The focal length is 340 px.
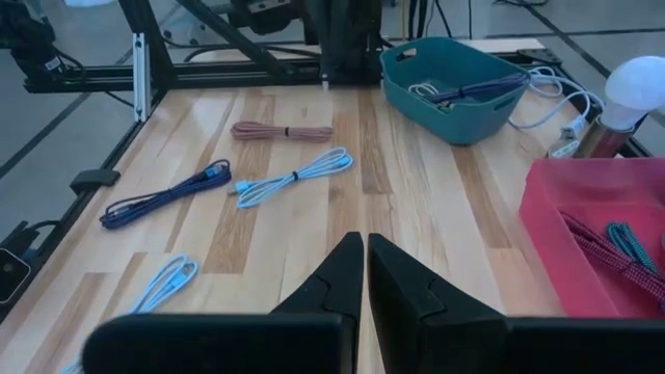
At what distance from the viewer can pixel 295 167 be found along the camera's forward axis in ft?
1.573

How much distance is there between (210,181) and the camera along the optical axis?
0.452 meters

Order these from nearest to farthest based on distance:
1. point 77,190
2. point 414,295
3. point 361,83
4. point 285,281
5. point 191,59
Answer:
1. point 414,295
2. point 285,281
3. point 77,190
4. point 361,83
5. point 191,59

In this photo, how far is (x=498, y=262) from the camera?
0.360 m

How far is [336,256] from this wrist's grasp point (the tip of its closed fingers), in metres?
0.025

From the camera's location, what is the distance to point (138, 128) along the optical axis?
565 millimetres

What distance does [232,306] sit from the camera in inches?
13.26

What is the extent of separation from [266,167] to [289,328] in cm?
45.8

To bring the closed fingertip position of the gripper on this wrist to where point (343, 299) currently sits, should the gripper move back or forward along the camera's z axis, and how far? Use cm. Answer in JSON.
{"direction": "back", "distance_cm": 4.5}

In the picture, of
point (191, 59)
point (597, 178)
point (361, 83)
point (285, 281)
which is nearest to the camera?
point (285, 281)

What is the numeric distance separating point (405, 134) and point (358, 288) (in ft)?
1.568

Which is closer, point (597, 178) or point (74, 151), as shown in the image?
point (597, 178)

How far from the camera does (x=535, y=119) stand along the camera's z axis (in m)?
0.534

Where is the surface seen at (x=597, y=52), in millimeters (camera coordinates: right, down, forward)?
(2072, -1069, 2631)

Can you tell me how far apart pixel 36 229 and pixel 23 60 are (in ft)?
1.408

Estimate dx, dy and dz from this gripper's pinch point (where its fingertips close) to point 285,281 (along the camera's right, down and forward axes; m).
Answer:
(-0.061, 0.078, 0.246)

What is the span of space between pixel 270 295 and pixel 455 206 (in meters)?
0.243

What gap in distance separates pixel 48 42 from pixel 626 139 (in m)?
0.926

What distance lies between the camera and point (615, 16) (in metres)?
3.093

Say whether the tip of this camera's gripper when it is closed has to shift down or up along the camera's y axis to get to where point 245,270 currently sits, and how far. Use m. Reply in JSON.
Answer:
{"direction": "down", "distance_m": 0.070}

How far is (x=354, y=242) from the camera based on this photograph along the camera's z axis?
96mm

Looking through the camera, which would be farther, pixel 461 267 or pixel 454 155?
pixel 454 155

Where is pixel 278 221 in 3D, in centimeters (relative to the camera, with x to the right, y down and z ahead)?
(-6.6, 4.0, 41.1)

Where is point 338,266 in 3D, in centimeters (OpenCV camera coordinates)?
(0.1, 1.8, 7.9)

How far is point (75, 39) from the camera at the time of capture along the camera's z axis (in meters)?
2.951

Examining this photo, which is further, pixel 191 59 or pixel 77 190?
pixel 191 59

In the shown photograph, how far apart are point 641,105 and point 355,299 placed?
44.5cm
